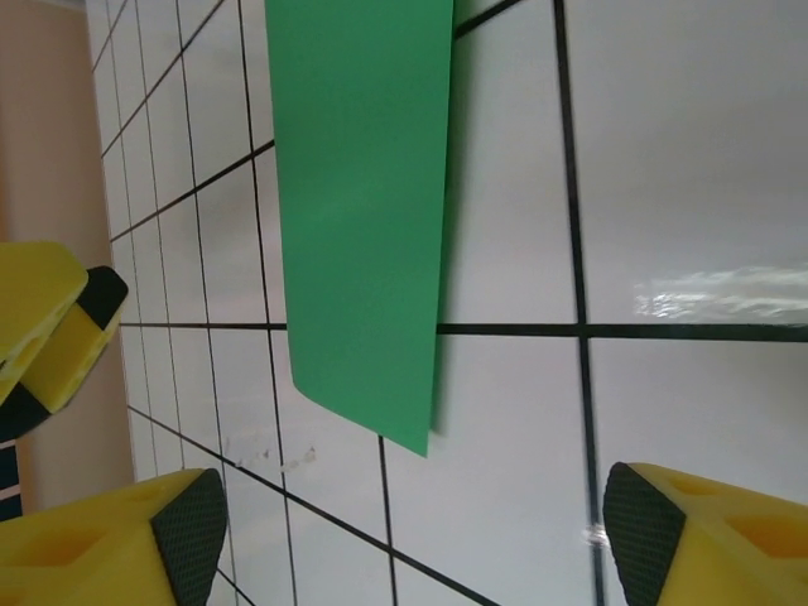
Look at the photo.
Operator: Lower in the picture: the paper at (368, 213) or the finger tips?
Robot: The finger tips are lower in the picture.
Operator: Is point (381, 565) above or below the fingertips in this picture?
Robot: In the picture, point (381, 565) is below the fingertips.
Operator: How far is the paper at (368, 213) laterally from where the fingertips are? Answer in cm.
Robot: Something like 1.7 cm left.
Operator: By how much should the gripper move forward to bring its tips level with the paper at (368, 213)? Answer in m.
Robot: Close to 0.130 m.
